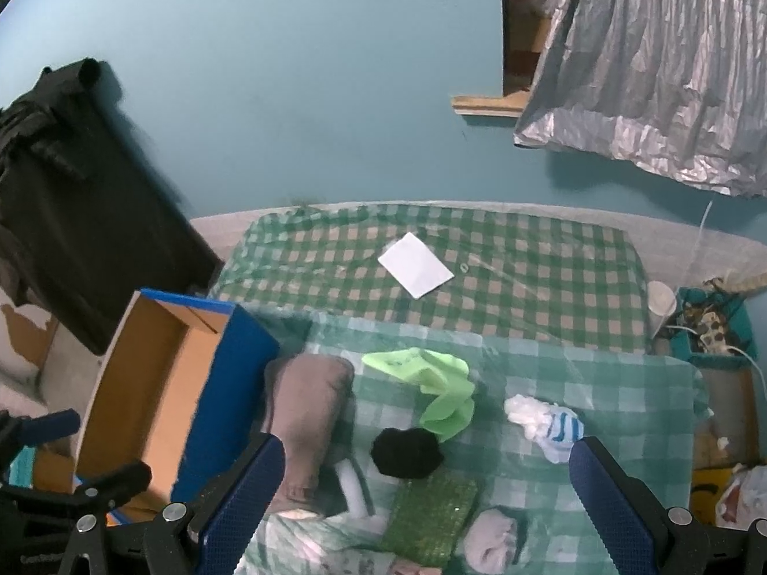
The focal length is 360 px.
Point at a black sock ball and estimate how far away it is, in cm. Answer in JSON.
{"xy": [408, 452], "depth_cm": 32.8}
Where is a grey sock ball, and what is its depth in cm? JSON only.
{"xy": [495, 541], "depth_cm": 28.5}
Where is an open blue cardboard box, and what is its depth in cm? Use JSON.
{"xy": [151, 394], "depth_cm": 43.6}
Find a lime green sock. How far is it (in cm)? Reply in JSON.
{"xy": [434, 388], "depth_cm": 38.7}
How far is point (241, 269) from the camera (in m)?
0.94
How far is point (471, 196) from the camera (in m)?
0.87
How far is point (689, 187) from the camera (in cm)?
65.5
